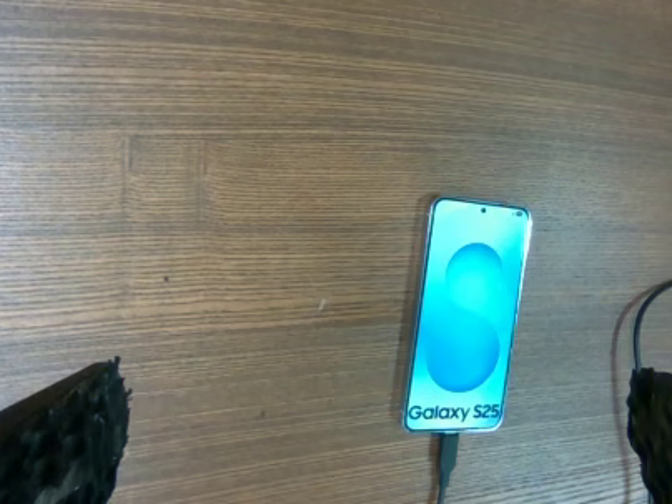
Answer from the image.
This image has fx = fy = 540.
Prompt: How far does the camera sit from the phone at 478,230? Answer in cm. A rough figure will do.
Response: around 34 centimeters

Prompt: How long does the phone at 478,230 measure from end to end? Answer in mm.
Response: around 146 millimeters

